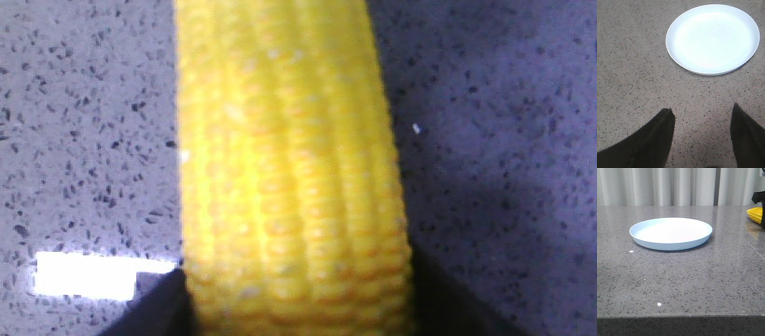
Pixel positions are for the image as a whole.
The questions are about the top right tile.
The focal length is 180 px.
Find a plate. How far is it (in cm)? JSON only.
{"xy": [713, 38], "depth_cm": 37.3}
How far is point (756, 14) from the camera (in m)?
0.405
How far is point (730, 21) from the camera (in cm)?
39.3
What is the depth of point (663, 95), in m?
0.318
